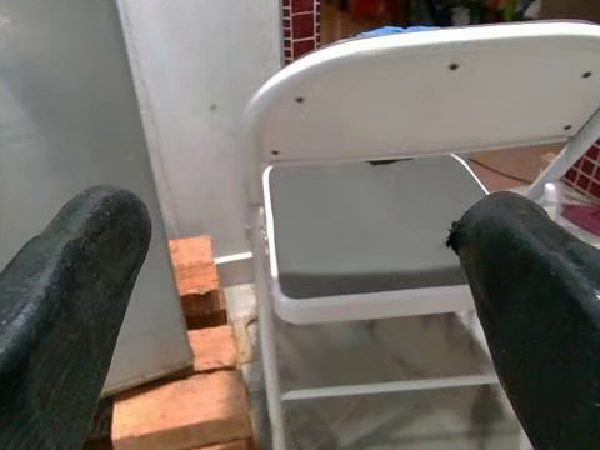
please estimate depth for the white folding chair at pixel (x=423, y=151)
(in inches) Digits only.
24.0
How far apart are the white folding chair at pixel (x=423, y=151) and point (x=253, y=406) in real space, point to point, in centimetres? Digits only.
60.3
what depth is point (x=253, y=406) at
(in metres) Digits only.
0.957
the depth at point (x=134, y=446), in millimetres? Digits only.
772
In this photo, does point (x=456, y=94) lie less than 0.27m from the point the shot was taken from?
no
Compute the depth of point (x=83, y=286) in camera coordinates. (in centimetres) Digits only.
7.1
